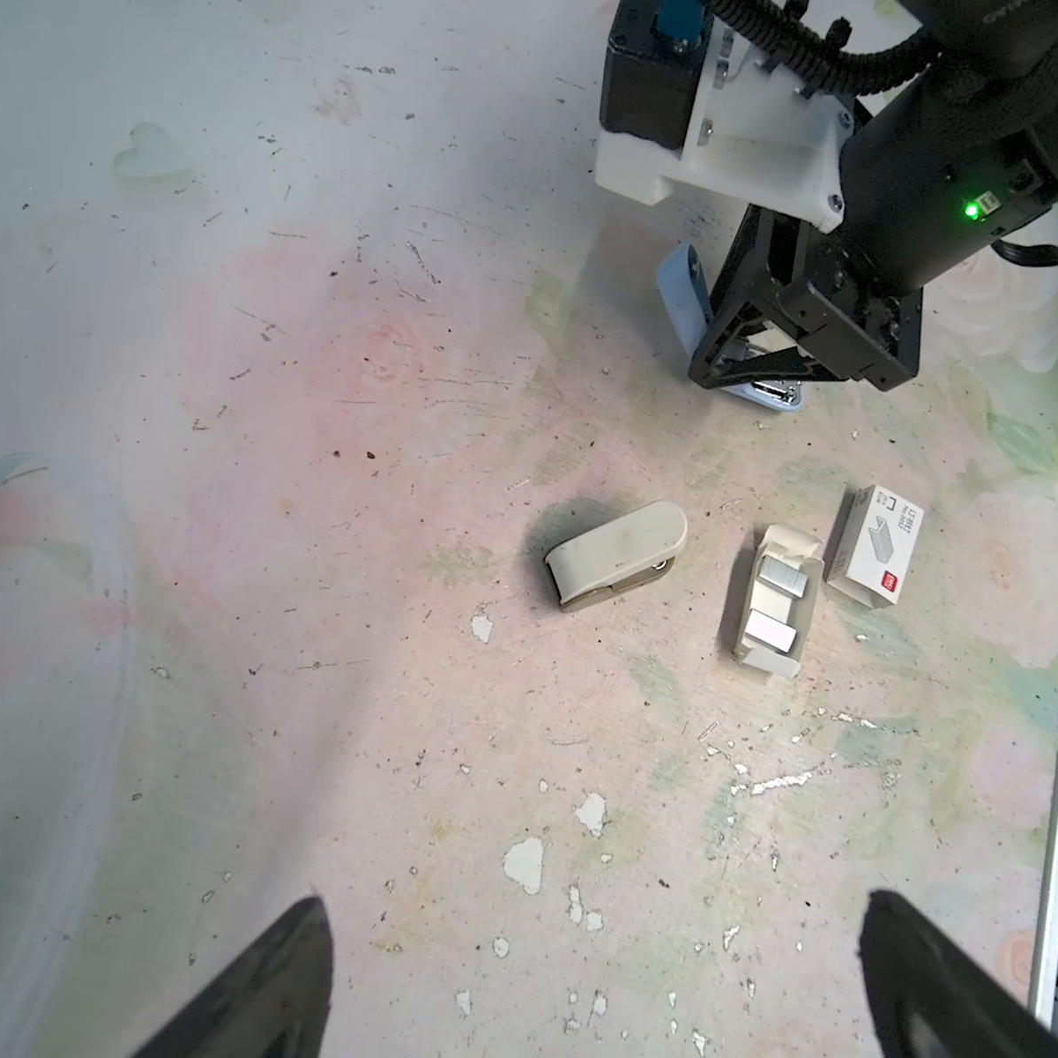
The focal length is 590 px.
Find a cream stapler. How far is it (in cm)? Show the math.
Position in the image: (618, 556)
Endpoints: (555, 584), (686, 527)
Apparent span = √((686 − 555)² + (584 − 527)²) = 143 px
Physical span ≈ 6.2 cm
Distance from the camera = focal length × physical span ÷ apparent span = 590 × 6.2 ÷ 143 = 25.6 cm
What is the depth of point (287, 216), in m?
0.313
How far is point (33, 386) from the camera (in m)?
0.274
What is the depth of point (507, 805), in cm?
26.5
